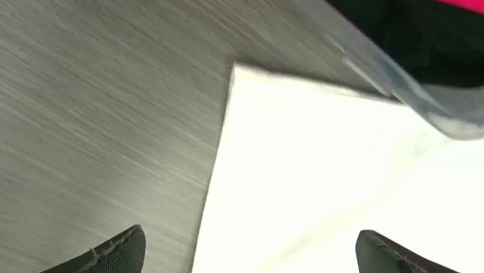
- Is the grey bin @ column 462, row 112 on the right-hand or left-hand side of the cloth @ column 320, row 163 in this picture? Answer in JSON.
- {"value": "right"}
- In this photo, which way must the cloth @ column 320, row 163 travel vertically to reach the grey bin @ column 462, row 112: up or down? Answer in JSON.
- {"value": "up"}
